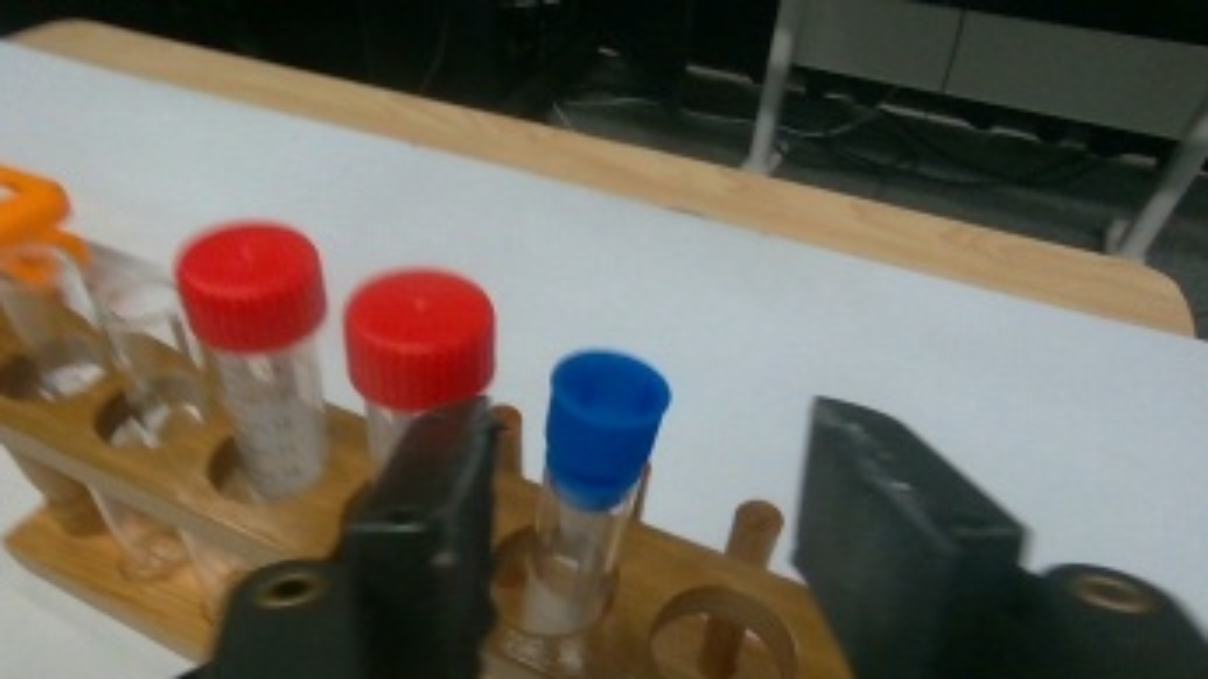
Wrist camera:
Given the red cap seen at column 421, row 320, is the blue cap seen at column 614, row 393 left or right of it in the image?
Right
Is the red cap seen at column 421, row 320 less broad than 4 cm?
Yes
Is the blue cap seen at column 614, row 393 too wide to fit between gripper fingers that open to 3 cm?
No
